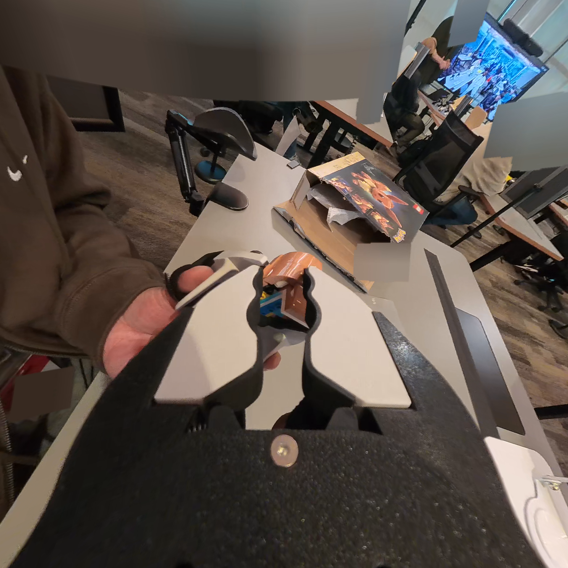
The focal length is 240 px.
Looking at the surface at 304,328 and the brown-and-blue brick assembly located at 287,295, what sits nearer the lens is the brown-and-blue brick assembly located at 287,295.
The distance between the lens and the grey desk located at 245,215 is 45.0 cm.
The nearer to the camera, of the surface at 503,284 and the torn cardboard set box located at 353,209, is the torn cardboard set box located at 353,209.
In this image, the depth of the surface at 462,464 is roughly 5.2 cm.
In the real scene, the grey desk located at 245,215 and the brown-and-blue brick assembly located at 287,295 are separated by 34.3 cm, point to point.
The distance from the camera to the surface at 215,283 is 16.4 cm.
The surface at 537,313 appears at a camera distance of 289.7 cm.
Straight-line distance, the surface at 462,464 to the torn cardboard set box located at 353,209: 52.8 cm.
